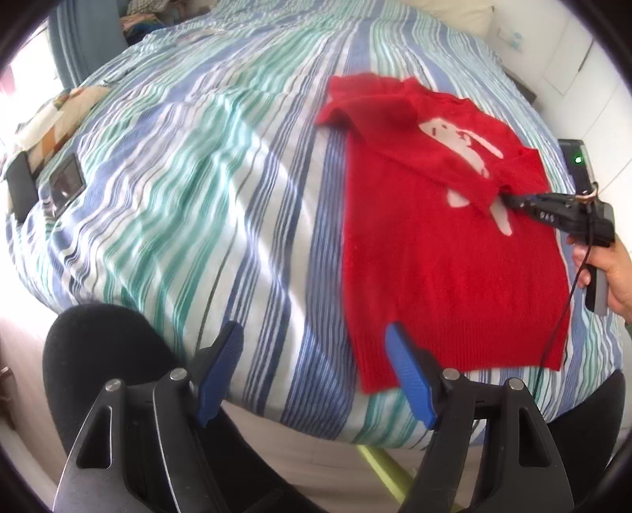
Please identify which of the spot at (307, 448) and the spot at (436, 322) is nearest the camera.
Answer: The spot at (436, 322)
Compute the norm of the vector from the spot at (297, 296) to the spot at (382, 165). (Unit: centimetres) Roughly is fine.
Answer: 17 centimeters
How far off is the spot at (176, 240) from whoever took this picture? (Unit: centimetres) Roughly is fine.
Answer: 18 centimeters
